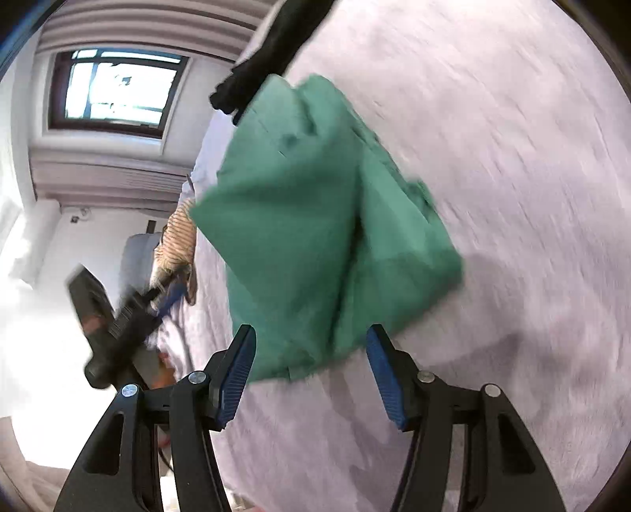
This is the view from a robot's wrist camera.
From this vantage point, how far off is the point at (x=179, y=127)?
Roughly 53.0 in
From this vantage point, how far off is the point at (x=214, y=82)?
Roughly 46.1 in
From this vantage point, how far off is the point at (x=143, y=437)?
Roughly 1.6 in
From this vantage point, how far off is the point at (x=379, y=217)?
Roughly 5.1 in
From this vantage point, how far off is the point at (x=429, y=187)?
Roughly 4.6 in
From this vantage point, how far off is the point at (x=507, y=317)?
Roughly 3.0 in
